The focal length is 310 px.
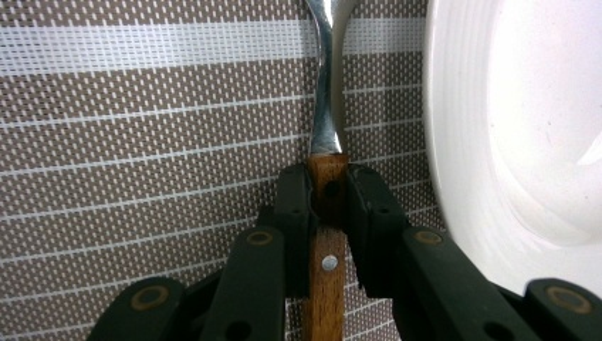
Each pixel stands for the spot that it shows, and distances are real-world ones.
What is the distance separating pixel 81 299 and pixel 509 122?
6.41 inches

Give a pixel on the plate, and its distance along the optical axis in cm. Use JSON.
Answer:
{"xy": [513, 128], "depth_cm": 12.5}

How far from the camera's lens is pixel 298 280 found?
7.3cm

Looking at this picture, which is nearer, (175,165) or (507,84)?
(175,165)

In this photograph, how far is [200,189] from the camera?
0.095m

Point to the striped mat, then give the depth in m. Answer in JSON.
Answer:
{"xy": [144, 142], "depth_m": 0.086}

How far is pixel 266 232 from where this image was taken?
6.9cm

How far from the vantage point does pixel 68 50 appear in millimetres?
76

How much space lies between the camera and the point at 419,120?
0.115 meters

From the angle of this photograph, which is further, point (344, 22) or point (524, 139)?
point (524, 139)

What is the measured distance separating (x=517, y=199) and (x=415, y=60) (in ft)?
0.218

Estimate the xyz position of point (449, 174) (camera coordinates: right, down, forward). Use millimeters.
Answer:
(40, 1, 82)

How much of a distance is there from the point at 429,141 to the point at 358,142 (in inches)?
1.30

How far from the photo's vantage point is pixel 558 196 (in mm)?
134

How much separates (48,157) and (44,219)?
0.058 ft

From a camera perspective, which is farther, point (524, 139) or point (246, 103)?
point (524, 139)

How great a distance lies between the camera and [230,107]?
9.2cm

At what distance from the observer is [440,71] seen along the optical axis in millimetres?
75

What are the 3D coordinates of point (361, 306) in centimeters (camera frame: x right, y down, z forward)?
(2.5, 5.6, 12.7)
